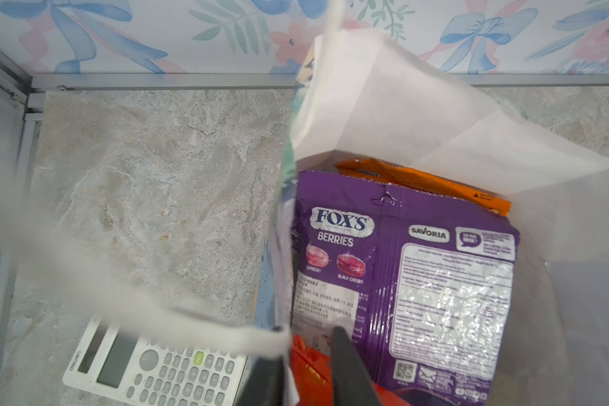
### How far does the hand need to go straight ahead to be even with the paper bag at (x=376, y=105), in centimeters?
7.7 centimeters

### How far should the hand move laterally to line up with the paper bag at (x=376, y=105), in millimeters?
36 millimeters right

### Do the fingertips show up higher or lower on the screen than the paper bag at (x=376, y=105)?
lower

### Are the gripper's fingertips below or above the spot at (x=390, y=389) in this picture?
above

